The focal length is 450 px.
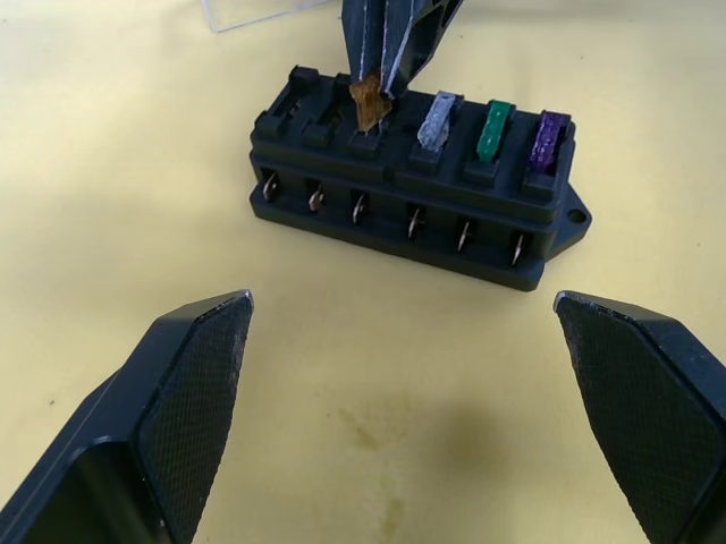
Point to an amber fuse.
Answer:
(369, 102)

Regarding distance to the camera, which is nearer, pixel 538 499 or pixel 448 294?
pixel 538 499

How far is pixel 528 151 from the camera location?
121mm

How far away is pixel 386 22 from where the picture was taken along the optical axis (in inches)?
4.54

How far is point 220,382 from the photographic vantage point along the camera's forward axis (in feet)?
0.266

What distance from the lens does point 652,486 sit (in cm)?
6.8

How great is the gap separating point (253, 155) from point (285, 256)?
33 millimetres

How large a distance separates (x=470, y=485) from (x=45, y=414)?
114 mm

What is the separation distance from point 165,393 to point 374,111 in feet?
0.303

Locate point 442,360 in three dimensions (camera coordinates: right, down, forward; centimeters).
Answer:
(2.2, 2.6, 12.0)

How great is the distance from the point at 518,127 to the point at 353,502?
10.9 cm

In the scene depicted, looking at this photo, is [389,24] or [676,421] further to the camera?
[389,24]

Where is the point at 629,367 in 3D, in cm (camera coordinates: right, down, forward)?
(4.5, 1.7, 7.4)

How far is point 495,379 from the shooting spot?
11.5 cm

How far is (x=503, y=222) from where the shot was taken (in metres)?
0.118

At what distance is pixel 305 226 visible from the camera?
0.146 meters

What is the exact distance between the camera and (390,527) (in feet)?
0.325

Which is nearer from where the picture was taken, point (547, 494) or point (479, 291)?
point (547, 494)
